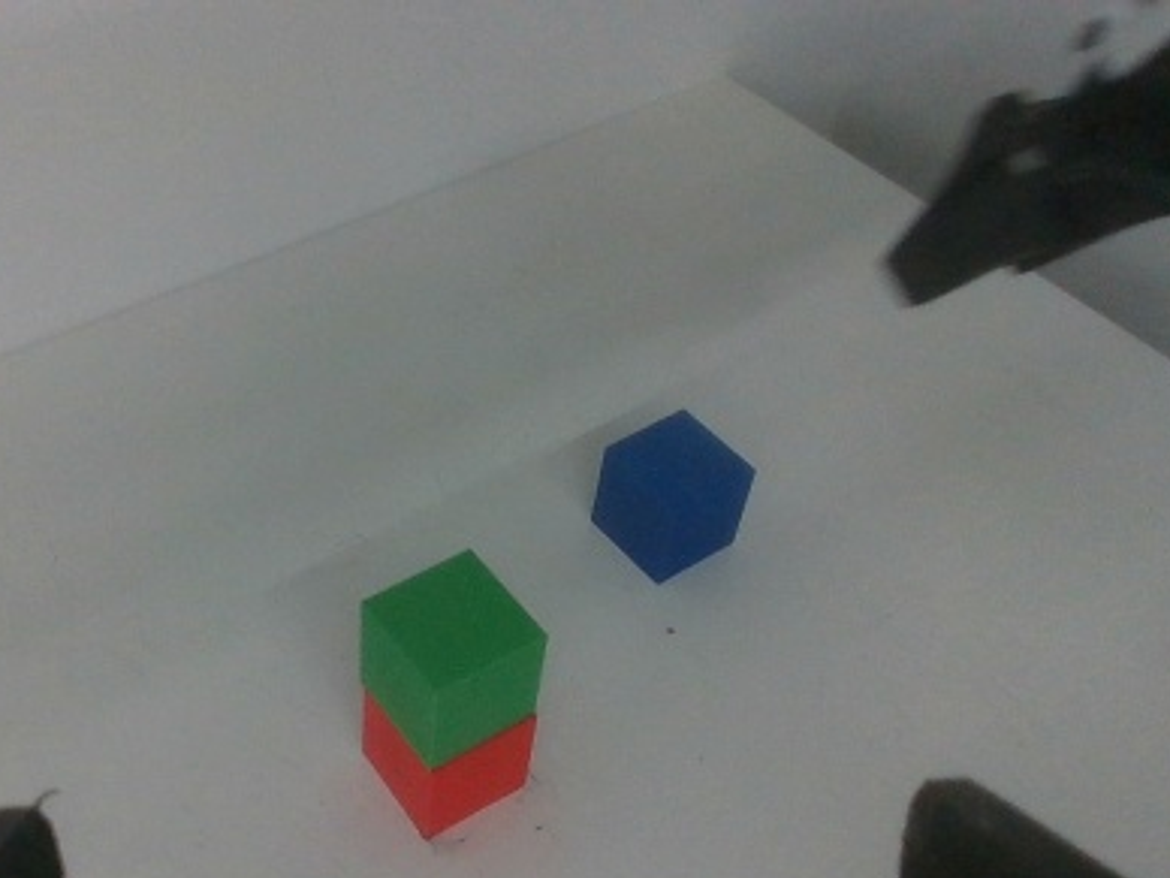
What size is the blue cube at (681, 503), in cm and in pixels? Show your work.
Actual size ≈ 7.1 cm
Opposite edges: (618, 441), (725, 547)
Apparent size = √((725 - 618)² + (547 - 441)²) = 151 px
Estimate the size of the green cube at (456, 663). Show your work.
Actual size ≈ 6.6 cm
Opposite edges: (409, 579), (495, 732)
Apparent size = √((495 - 409)² + (732 - 579)²) = 176 px
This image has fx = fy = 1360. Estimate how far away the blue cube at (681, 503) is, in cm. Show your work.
Depth = focal length × actual size / apparent size = 1360 × 7.1 / 151 = 63.9 cm
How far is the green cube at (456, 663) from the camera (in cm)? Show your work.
Depth = focal length × actual size / apparent size = 1360 × 6.6 / 176 = 51.0 cm
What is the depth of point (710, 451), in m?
0.617
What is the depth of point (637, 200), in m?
0.826
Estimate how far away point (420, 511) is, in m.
0.663
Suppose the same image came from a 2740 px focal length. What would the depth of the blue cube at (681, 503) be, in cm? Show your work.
Depth = focal length × actual size / apparent size = 2740 × 7.1 / 151 = 128.8 cm
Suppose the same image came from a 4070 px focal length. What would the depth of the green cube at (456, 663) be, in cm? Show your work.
Depth = focal length × actual size / apparent size = 4070 × 6.6 / 176 = 152.6 cm
